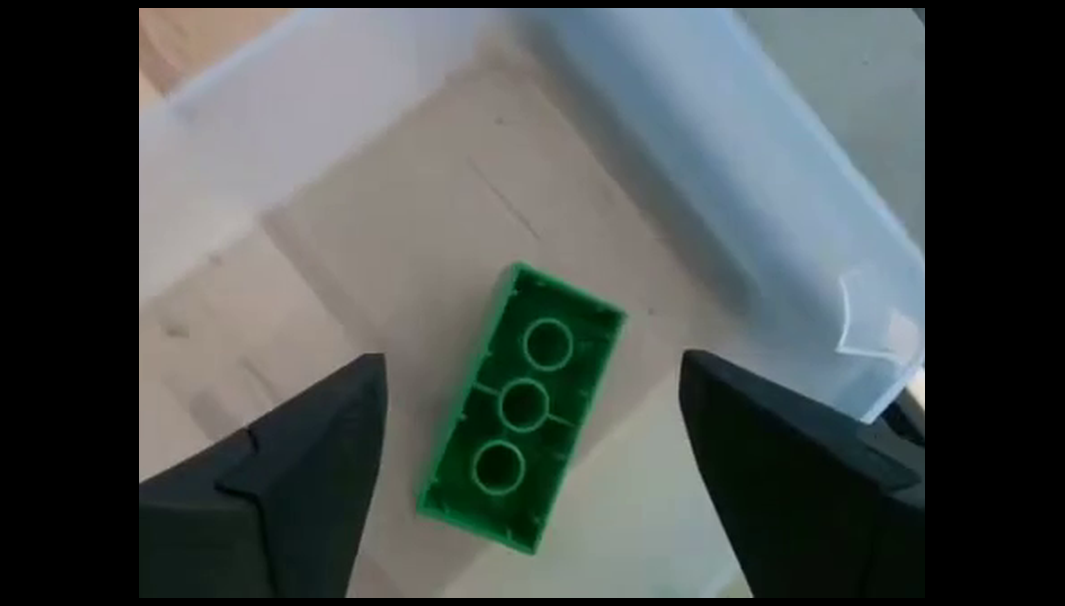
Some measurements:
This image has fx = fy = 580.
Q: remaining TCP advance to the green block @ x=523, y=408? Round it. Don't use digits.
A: one inch
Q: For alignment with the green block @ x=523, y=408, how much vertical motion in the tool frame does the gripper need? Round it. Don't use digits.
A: one inch down
